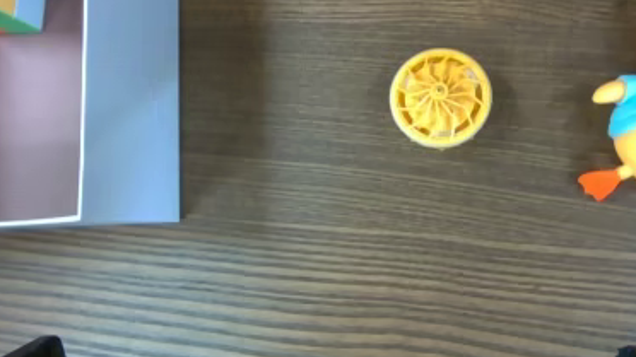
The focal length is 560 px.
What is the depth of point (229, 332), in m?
0.315
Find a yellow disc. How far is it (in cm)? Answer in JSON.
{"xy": [440, 98], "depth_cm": 28.2}
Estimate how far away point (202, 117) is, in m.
0.333
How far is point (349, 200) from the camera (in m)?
0.311
